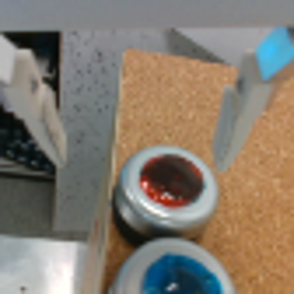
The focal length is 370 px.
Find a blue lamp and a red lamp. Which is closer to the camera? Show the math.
Blue lamp: at (169, 278), depth ≈ 18.9 cm
Red lamp: at (169, 180), depth ≈ 23.8 cm
Comparison: 18.9 < 23.8
Closer: blue lamp
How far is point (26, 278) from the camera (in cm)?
63.6
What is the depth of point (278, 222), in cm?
28.1
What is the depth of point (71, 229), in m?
1.63
